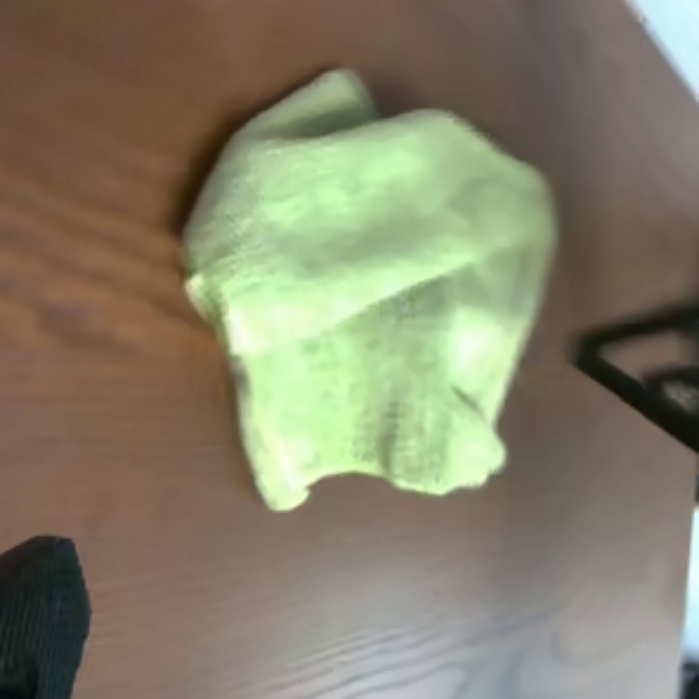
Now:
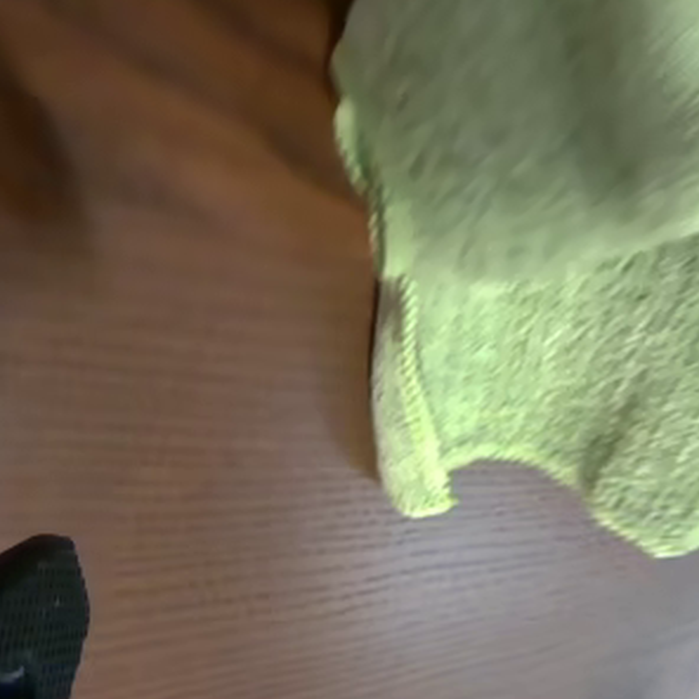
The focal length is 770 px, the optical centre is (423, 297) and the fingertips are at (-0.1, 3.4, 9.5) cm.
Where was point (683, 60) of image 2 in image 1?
[351, 219]
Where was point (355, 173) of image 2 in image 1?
[206, 310]
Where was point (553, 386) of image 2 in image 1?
[351, 415]
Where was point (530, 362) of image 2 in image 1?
[333, 405]
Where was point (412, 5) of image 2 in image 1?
[219, 225]
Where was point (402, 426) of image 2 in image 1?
[264, 451]
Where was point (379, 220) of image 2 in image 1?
[223, 328]
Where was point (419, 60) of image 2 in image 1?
[224, 247]
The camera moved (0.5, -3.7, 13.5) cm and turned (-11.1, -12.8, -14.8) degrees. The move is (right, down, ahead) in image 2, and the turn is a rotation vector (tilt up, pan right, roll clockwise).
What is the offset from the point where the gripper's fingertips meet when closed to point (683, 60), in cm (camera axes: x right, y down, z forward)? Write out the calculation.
In image 1: (351, 219)
Lens distortion: small
Without the rotation = (351, 219) rotated by (11.1, 12.8, 14.8) degrees = (567, 69)
Disparity in x = 567 - 683 = -116 px
Pixels from centre = 567 - 423 = 144 px
Depth = (focal length * move right - pixels from centre * move ahead) / disparity = (770 * 0.5 - 144 * 13.5) / (-116) = (385 - 1944) / (-116) = -1559 / (-116) = 13.4 cm
Right of the camera = (x - centre x) * depth / focal length = (683 - 423) * 13.4 / 770 = 4.5 cm
Down from the camera = (y - centre y) * depth / focal length = (60 - 297) * 13.4 / 770 = -4.1 cm
Offset = (right, down, depth) - fingertips = (4.5, -4.1, 13.4) - (-0.1, 3.4, 9.5) = (4.6, -7.5, 3.9) cm
Is that point where the fingertips would close? no
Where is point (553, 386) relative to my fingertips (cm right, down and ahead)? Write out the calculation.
In image 1: (351, 415)
Lens distortion: small
Without the rotation = (351, 415) rotated by (11.1, 12.8, 14.8) degrees = (514, 266)
Disparity in y = 266 - 386 = -120 px
Pixels from centre = 266 - 297 = -31 px
Depth = (focal length * move down - pixels from centre * move ahead) / disparity = (770 * (-3.7) - (-31) * 13.5) / (-120) = (-2849 - (-418.5)) / (-120) = -2430.5 / (-120) = 20.3 cm
Right of the camera = (x - centre x) * depth / focal length = (553 - 423) * 20.3 / 770 = 3.4 cm
Down from the camera = (y - centre y) * depth / focal length = (386 - 297) * 20.3 / 770 = 2.3 cm
Offset = (right, down, depth) - fingertips = (3.4, 2.3, 20.3) - (-0.1, 3.4, 9.5) = (3.5, -1.1, 10.8) cm
Is that point where the fingertips would close? no
